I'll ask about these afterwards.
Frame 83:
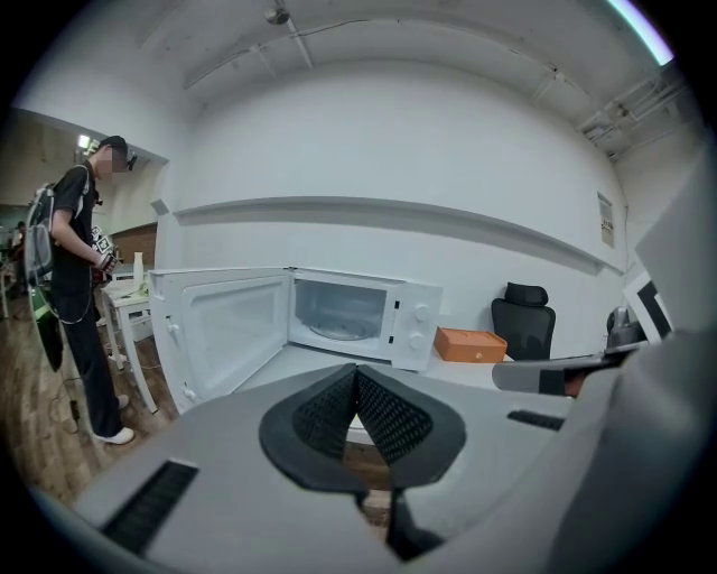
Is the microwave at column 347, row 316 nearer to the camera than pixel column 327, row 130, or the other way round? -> The microwave at column 347, row 316.
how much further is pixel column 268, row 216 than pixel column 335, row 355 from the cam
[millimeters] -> ~781 mm.
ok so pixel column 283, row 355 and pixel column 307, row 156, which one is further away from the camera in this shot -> Pixel column 307, row 156.
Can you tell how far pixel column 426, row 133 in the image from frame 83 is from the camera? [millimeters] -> ~922 mm.
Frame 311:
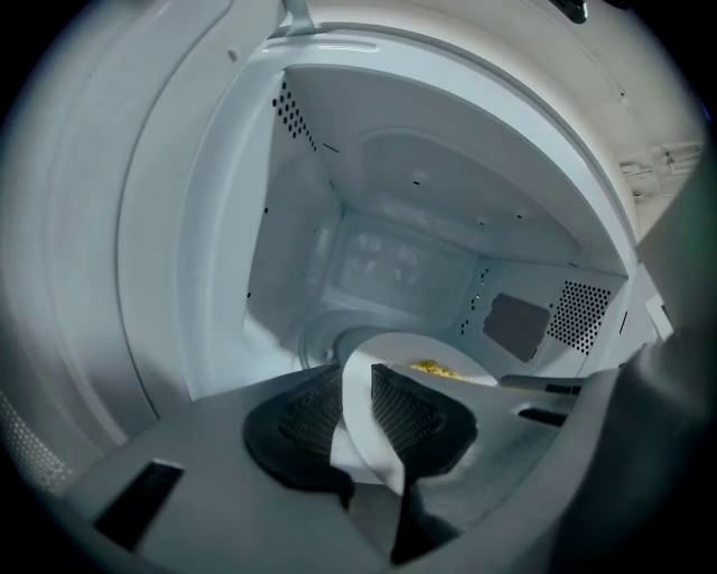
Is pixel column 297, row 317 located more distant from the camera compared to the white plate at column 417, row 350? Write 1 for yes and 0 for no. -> 1
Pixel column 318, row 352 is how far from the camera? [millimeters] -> ~166 mm.
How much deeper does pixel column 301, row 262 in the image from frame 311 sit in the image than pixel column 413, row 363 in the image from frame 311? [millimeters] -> ~86 mm.
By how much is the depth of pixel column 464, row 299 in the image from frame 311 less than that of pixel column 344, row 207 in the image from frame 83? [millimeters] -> 884 mm.
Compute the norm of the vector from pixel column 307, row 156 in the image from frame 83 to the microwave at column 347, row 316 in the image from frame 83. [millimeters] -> ~1182 mm.
